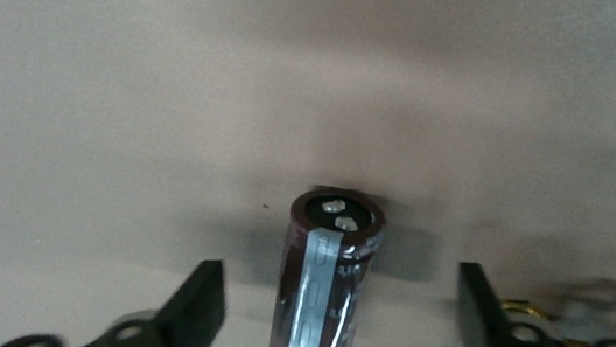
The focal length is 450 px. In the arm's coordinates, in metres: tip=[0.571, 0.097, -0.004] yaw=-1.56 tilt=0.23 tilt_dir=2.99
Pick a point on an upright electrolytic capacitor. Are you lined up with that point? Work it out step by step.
Upright electrolytic capacitor: at (324, 287)
Spot straight below the gripper: (340, 291)
Error right in the picture ~ -0.002 m
Error up in the picture ~ 0.020 m
Picture right, in the arm's axes = (cos(yaw), sin(yaw)) = (cos(-1.56), sin(-1.56)) = (0.011, -1.000)
Picture up, in the arm's axes = (-sin(yaw), cos(yaw)) = (1.000, 0.011)
Move = error right * picture right + error up * picture up = -0.002 * (0.011, -1.000) + 0.020 * (1.000, 0.011) = (0.020, 0.002) m
Target = tip + move = (0.571, 0.097) + (0.020, 0.002) = (0.591, 0.099) m
Length of the move = sqrt(0.020**2 + 0.002**2) = 0.02010 m
Lined up (within 0.02 m)? 0.02010 >= 0.02, so no
